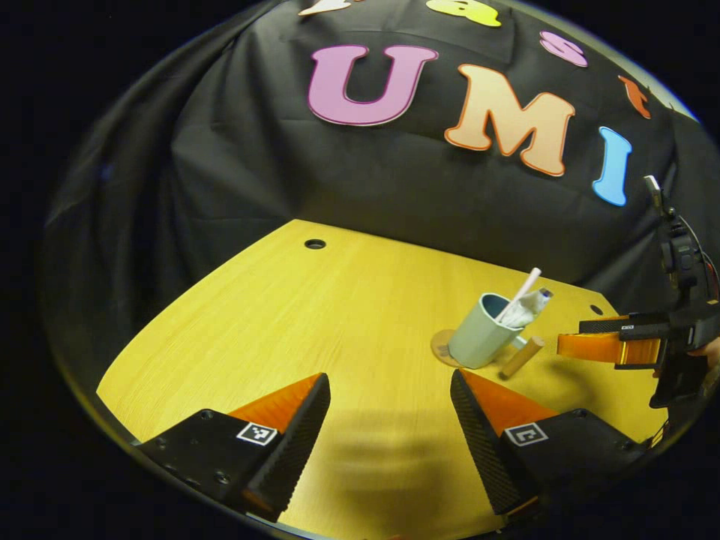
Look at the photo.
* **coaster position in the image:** (440, 349)
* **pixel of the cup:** (476, 341)
